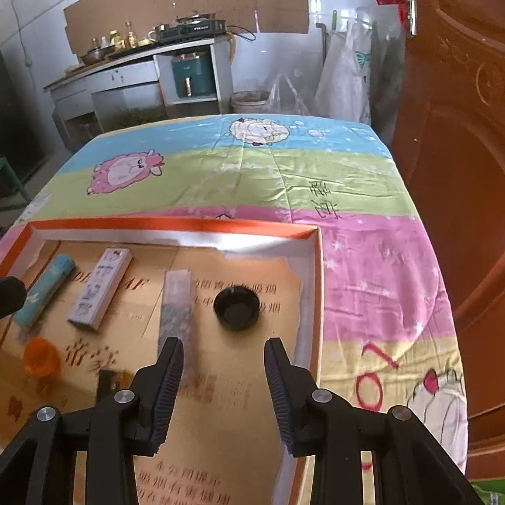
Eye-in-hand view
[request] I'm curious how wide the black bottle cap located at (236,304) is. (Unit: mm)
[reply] 29
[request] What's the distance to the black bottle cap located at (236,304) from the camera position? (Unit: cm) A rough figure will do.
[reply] 17
